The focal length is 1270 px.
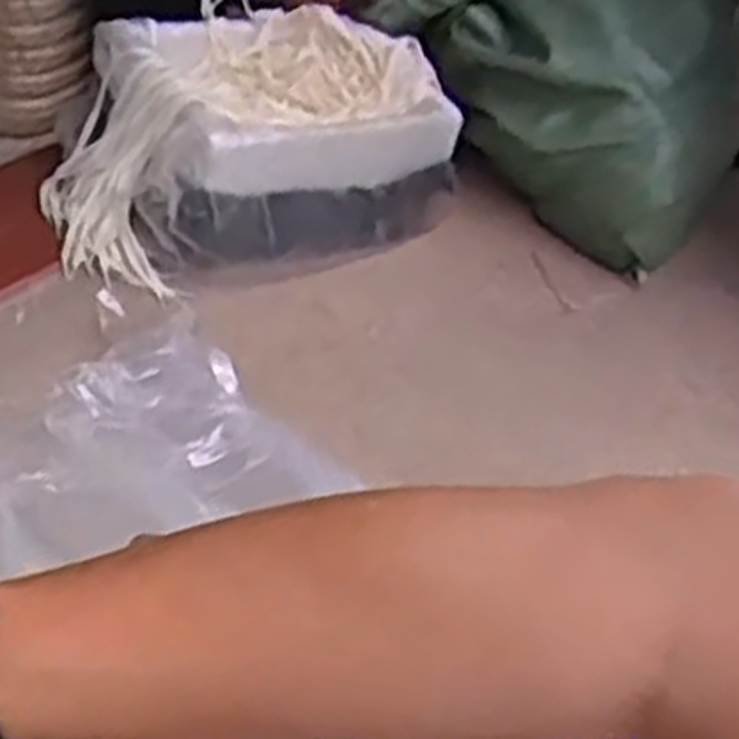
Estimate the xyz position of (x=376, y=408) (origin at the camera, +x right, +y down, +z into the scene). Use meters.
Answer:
(0.007, 0.038, 1.237)

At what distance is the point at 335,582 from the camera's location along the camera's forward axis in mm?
288

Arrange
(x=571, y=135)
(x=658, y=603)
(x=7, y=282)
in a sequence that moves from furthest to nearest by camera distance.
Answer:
(x=571, y=135)
(x=7, y=282)
(x=658, y=603)

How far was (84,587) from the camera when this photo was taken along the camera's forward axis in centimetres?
29.4

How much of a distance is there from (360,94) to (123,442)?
526mm

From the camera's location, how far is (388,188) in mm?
1380

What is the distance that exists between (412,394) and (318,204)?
0.227 m

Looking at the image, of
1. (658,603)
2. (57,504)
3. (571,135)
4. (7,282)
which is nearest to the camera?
(658,603)

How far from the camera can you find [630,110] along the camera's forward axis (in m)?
1.390

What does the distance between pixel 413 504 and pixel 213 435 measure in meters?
0.807

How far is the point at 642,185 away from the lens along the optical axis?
4.701ft

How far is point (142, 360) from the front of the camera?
114.4cm

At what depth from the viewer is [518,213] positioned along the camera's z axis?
1.491 metres

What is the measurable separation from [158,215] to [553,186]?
478mm

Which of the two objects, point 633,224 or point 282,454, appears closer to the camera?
point 282,454

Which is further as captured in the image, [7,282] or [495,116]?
[495,116]

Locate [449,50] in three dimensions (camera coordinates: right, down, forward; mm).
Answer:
(95, -380, 1516)

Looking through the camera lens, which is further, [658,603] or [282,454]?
[282,454]

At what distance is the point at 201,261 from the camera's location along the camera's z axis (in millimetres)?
1269

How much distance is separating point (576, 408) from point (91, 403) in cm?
48.6

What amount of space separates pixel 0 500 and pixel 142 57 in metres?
0.526

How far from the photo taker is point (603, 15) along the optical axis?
1399 mm

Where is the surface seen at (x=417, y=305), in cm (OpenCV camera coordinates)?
(5.1, -6.9, 137.4)
